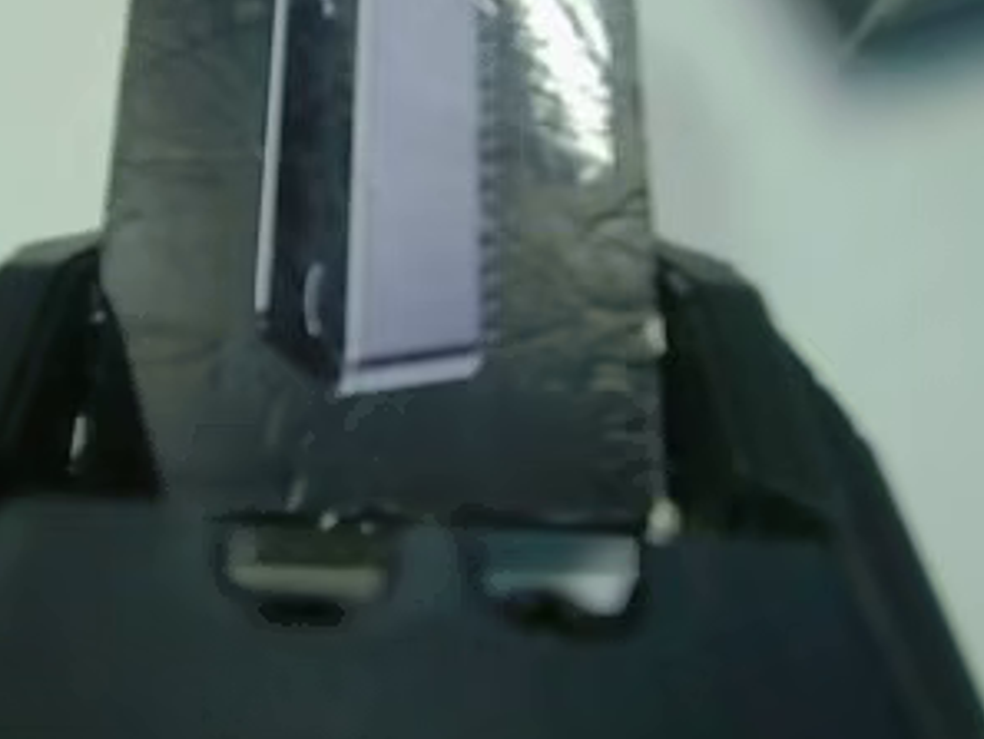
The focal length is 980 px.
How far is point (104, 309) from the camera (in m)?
0.096
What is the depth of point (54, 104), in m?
0.151
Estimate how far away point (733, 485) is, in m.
0.078
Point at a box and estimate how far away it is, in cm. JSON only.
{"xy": [382, 256], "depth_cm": 9.4}
